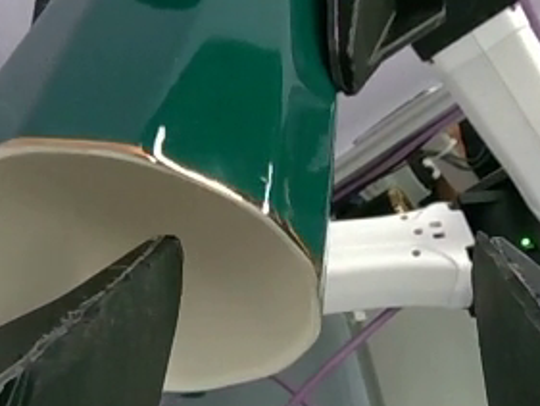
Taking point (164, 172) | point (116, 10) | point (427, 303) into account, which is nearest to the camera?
point (164, 172)

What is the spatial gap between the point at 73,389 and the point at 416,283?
15.53 inches

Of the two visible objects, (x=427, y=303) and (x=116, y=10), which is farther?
(x=427, y=303)

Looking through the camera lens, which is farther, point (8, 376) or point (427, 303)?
point (427, 303)

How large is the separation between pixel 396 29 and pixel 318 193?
0.08 m

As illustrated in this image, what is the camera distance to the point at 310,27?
0.19m

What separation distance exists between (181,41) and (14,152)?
0.127 ft

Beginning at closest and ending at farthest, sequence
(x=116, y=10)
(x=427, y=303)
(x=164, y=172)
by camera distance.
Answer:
1. (x=164, y=172)
2. (x=116, y=10)
3. (x=427, y=303)

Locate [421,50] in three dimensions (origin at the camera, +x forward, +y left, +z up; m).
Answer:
(0.367, -0.076, 0.076)

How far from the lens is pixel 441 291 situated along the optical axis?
47.4cm

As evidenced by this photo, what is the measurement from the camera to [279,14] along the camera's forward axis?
0.567 ft

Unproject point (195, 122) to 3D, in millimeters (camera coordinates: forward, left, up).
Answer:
(139, 13, 15)

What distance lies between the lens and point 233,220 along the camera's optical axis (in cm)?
14.1

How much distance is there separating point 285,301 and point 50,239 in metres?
0.05

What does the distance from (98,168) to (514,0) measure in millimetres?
278

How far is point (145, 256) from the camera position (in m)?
0.13

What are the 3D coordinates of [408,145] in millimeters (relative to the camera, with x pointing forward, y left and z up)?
(815, -154, 64)

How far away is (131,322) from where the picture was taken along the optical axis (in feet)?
0.40

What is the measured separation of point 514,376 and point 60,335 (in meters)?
0.06

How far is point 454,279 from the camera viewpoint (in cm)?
47.0

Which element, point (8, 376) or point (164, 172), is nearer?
point (8, 376)

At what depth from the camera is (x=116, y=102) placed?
138 mm

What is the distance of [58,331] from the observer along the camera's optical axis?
0.321ft
